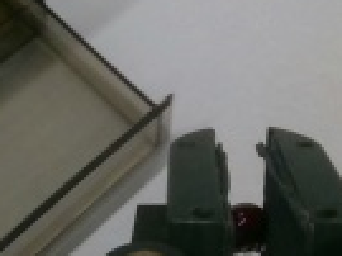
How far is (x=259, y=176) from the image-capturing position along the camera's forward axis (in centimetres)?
19.1

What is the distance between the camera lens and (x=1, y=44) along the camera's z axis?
0.668 ft

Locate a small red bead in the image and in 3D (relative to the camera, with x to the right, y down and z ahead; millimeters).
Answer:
(249, 219), at (14, 16, 95)

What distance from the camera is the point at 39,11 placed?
0.200 meters

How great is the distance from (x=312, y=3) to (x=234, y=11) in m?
0.033

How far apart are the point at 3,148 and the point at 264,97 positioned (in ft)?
0.315

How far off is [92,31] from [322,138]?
98 mm

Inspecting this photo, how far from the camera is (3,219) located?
7.16 inches

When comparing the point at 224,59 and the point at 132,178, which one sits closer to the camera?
the point at 132,178

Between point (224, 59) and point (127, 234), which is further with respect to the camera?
point (224, 59)

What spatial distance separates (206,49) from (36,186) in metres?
0.083

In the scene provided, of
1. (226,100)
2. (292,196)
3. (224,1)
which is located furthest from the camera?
(224,1)

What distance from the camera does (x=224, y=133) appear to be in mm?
199

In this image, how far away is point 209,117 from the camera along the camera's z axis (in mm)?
202

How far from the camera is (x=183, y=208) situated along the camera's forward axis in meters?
0.080

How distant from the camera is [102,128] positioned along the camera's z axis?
19.7 centimetres

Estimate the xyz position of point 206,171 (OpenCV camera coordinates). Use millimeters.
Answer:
(6, 7, 90)

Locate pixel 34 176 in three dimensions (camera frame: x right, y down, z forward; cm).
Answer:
(-4.7, 1.7, 18.9)
